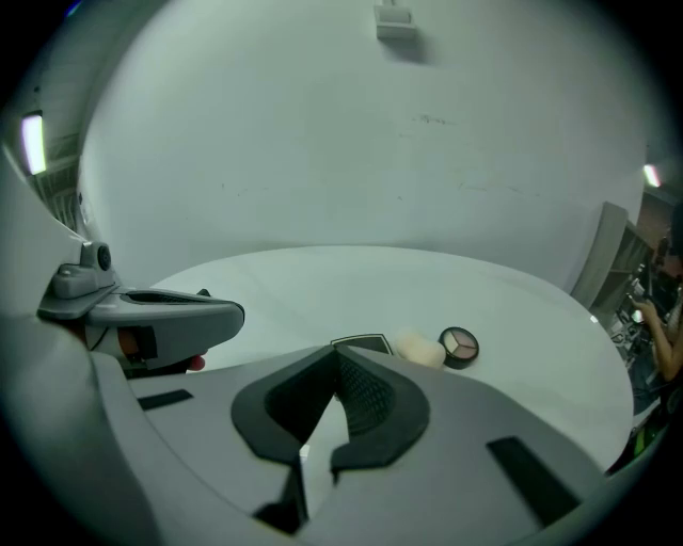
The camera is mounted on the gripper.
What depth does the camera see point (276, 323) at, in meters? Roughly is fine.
Around 0.23 meters
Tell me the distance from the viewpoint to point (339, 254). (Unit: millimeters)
Around 407 millimeters
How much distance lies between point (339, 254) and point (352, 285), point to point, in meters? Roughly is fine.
Around 0.13 meters
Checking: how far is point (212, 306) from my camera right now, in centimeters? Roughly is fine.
Around 9 centimeters
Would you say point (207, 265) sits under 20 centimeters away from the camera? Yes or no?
No
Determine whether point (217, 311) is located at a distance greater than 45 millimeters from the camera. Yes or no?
Yes
